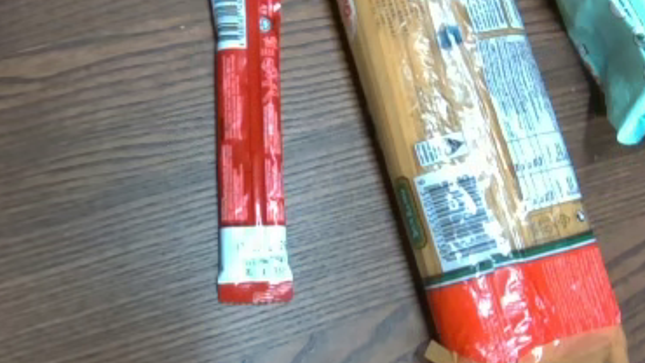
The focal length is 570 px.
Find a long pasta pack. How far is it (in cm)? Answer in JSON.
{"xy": [523, 306], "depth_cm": 24.5}
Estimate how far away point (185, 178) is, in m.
0.260
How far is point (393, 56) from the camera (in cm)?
25.4
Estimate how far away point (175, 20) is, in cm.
26.8
